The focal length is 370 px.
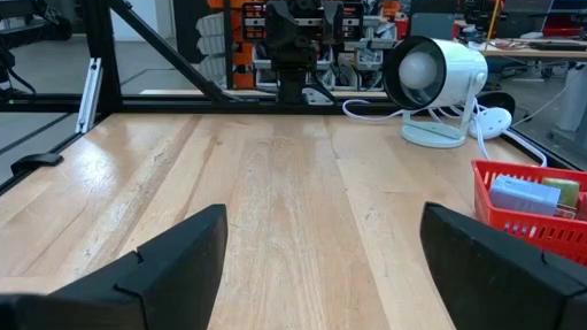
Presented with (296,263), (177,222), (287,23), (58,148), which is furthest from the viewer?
(58,148)

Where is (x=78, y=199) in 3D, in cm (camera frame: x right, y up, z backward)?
(-24.8, -4.0, -42.3)

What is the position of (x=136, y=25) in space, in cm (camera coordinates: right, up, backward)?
(-28.2, 24.9, -64.7)

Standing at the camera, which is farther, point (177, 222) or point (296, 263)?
point (177, 222)

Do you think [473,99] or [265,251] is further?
[473,99]

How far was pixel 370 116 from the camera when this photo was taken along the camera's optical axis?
2.323ft

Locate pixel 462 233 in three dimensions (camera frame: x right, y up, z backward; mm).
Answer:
(38, -15, -84)

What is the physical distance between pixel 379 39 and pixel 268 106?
5.051ft

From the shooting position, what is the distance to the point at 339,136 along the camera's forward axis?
0.615 meters

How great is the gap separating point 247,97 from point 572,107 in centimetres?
301.3

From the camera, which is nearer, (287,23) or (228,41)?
(287,23)

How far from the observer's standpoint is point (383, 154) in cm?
55.8

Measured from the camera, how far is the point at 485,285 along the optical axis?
77 millimetres

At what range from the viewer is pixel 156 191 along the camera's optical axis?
0.446 metres

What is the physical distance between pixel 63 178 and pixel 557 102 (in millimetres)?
3866

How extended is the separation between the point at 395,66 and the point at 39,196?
20.20 inches

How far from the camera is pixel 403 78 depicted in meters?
0.568

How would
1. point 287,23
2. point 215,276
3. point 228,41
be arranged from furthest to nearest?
point 228,41
point 287,23
point 215,276

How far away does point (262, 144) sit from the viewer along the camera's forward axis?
1.898 ft

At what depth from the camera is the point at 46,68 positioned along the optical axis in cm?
379.2

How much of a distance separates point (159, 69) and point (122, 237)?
335.9 cm

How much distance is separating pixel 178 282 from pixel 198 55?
3.308m

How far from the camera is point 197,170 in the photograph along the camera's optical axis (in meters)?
0.495
